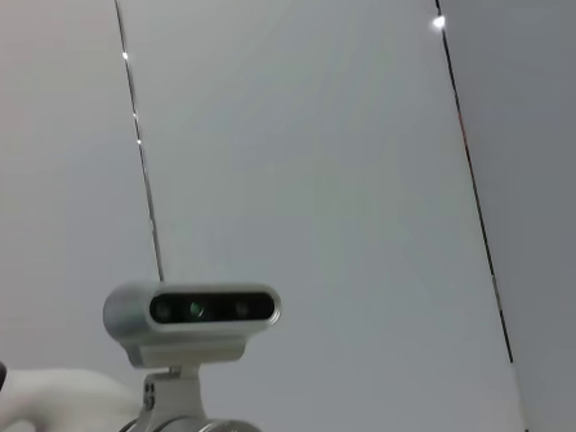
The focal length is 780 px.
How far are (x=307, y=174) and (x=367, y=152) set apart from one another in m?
0.084

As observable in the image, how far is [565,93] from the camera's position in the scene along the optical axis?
804 millimetres

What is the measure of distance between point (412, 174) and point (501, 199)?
4.40 inches

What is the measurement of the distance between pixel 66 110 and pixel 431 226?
1.473 ft

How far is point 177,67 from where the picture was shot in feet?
2.961

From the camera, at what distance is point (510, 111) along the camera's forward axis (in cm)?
89.3

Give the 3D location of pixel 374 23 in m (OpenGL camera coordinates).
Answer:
(0.109, 0.243, -0.979)

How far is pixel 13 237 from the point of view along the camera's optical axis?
2.695 feet

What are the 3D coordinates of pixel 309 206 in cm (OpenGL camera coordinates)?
(2.6, 1.1, -92.5)

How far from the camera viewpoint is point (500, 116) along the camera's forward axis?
914 millimetres

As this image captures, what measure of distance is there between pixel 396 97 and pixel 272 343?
342 mm

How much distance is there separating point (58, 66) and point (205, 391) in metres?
0.388

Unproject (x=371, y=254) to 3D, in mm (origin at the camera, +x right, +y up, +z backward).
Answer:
(101, -47, -938)

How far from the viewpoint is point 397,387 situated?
3.031 ft

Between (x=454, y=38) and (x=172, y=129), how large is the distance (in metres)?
0.377

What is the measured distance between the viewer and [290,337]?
0.899m

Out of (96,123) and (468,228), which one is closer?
(96,123)

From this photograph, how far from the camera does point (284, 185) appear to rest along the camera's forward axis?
92.0 cm

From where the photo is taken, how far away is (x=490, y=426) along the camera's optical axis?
0.948 meters
